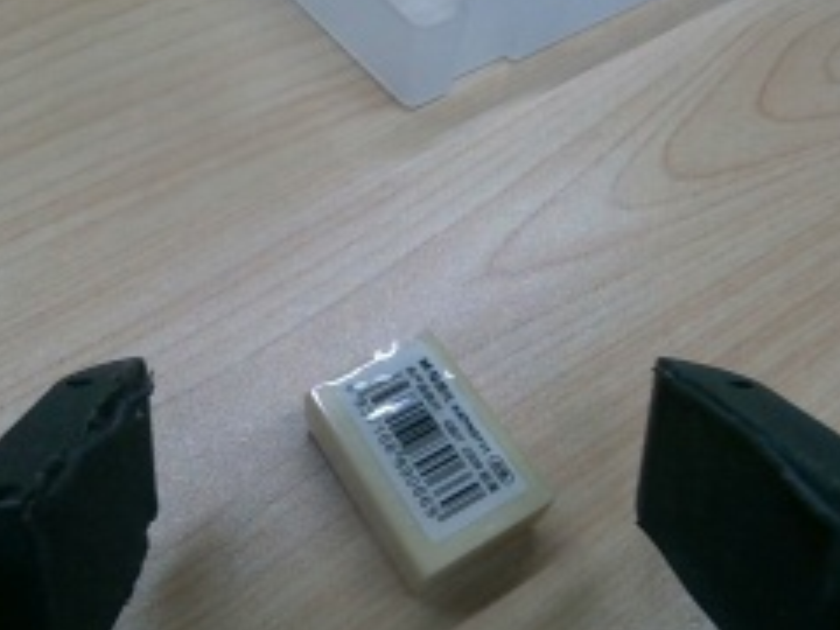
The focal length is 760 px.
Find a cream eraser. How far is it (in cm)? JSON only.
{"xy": [446, 491], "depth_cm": 10.6}
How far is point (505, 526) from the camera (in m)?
0.105
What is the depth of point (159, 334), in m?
0.131
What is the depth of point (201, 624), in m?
0.108
